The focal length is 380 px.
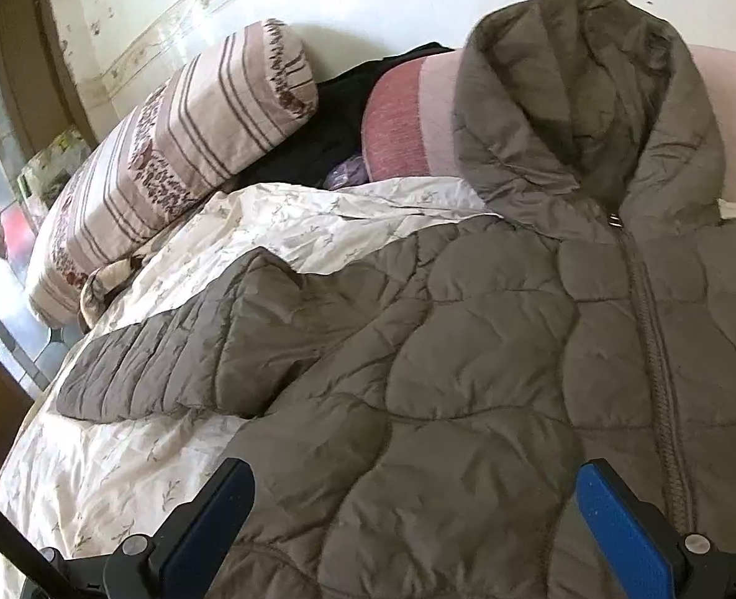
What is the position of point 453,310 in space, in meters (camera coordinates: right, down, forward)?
(0.057, 0.007, 0.250)

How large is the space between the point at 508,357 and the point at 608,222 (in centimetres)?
19.3

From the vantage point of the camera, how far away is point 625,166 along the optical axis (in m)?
0.314

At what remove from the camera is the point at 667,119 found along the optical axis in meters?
0.248

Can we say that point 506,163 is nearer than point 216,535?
No

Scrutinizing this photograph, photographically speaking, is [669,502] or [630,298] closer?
[669,502]

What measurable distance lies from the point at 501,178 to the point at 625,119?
0.156m

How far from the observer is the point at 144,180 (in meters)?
0.524

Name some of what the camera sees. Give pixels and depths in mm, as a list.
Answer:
- bed sheet [128, 463]: 254 mm
- quilted jacket [544, 382]: 183 mm

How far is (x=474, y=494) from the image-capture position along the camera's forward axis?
14.4 cm

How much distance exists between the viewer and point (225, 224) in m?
0.567

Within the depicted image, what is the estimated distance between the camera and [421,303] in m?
0.270

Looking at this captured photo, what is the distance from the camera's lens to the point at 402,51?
0.623 metres

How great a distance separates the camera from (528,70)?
0.292 meters

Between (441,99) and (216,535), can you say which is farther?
(441,99)

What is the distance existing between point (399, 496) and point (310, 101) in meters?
0.533

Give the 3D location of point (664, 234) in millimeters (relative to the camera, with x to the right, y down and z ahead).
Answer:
(240, -64, 244)

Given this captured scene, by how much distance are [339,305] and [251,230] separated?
298 millimetres
